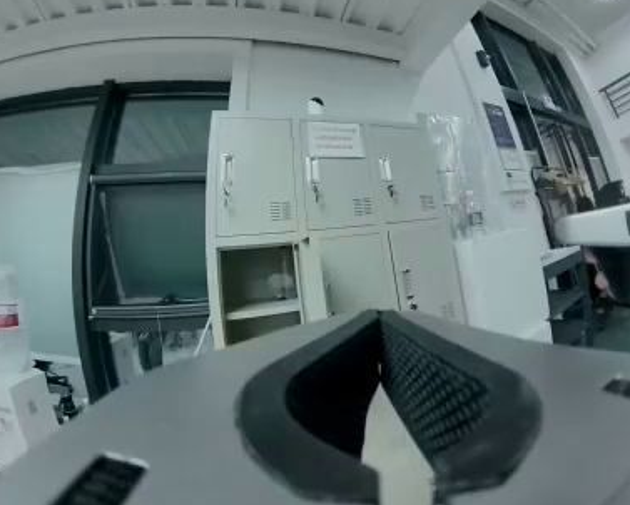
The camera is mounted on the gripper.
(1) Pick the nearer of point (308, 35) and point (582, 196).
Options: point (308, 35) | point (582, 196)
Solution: point (308, 35)
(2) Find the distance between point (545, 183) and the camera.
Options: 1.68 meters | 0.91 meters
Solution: 1.68 meters
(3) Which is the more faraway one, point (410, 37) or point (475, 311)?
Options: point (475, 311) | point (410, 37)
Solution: point (410, 37)
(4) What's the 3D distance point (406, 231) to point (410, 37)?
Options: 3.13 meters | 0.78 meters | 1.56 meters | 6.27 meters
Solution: 1.56 meters
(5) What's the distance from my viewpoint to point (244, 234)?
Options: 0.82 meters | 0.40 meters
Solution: 0.82 meters
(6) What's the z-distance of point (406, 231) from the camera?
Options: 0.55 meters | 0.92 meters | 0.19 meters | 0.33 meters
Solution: 0.92 meters
